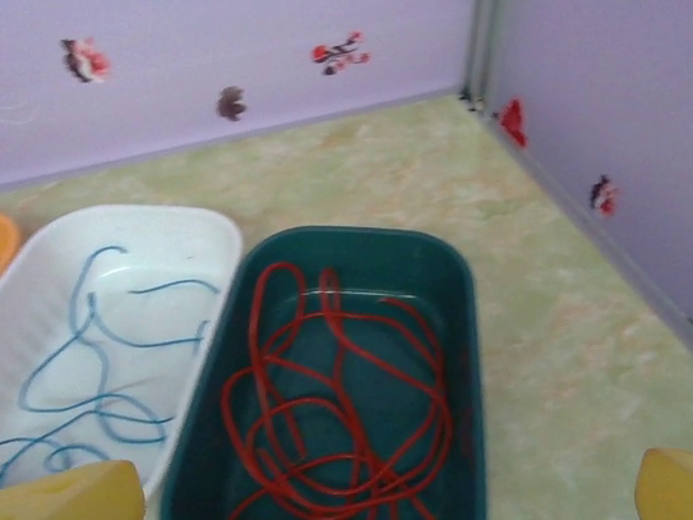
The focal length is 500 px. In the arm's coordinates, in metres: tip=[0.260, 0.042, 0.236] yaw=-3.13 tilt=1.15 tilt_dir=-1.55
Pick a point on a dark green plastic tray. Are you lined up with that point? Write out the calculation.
Dark green plastic tray: pixel (414, 266)
Spot straight below the gripper: below the image
Offset right in the image ≈ 0.018 m
Offset up in the image ≈ 0.228 m
Image right, in the arm's axes = (cos(yaw), sin(yaw)) = (cos(-3.13), sin(-3.13)) = (-1.000, -0.012)
Image up, in the arm's axes = (-sin(yaw), cos(yaw)) = (0.012, -1.000)
Move = offset right * image right + offset up * image up = 0.018 * (-1.000, -0.012) + 0.228 * (0.012, -1.000) = (-0.015, -0.228) m
Target = tip + move = (0.260, 0.042) + (-0.015, -0.228) = (0.245, -0.186) m
Distance to move = sqrt((-0.015)^2 + (-0.228)^2) = 0.228 m
Lined up (within 0.02 m)? 0.228 >= 0.02, so no
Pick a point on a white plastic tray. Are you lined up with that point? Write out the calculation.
White plastic tray: pixel (166, 243)
Spot straight below the gripper: below the image
Offset right in the image ≈ -0.185 m
Offset up in the image ≈ 0.265 m
Image right, in the arm's axes = (cos(yaw), sin(yaw)) = (cos(-3.13), sin(-3.13)) = (-1.000, -0.012)
Image up, in the arm's axes = (-sin(yaw), cos(yaw)) = (0.012, -1.000)
Move = offset right * image right + offset up * image up = -0.185 * (-1.000, -0.012) + 0.265 * (0.012, -1.000) = (0.188, -0.263) m
Target = tip + move = (0.260, 0.042) + (0.188, -0.263) = (0.448, -0.221) m
Distance to move = sqrt(0.188^2 + (-0.263)^2) = 0.323 m
Lined up (within 0.02 m)? 0.323 >= 0.02, so no
